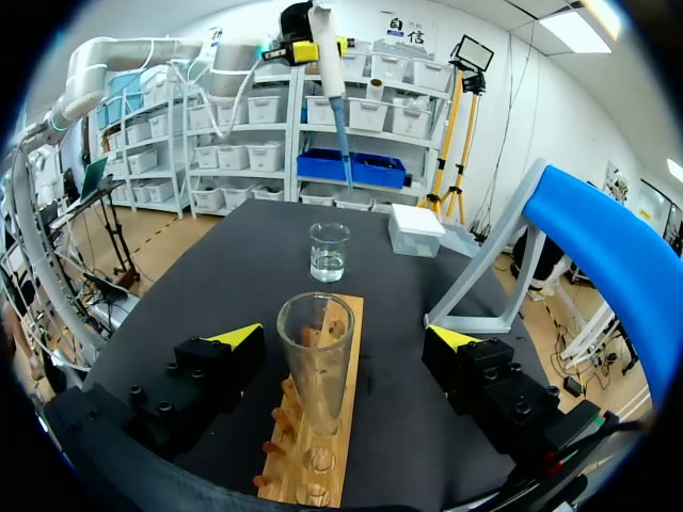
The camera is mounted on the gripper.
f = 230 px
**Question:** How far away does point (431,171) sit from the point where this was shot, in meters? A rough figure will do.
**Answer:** 1.99 m.

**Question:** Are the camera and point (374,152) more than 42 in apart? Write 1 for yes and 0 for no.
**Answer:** 1

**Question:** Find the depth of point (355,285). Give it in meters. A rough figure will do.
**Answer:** 0.38 m.

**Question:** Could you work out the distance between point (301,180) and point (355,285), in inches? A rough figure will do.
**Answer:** 69 in.

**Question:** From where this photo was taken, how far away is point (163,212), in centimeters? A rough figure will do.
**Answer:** 215 cm.

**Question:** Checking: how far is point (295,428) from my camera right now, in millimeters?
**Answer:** 163 mm.

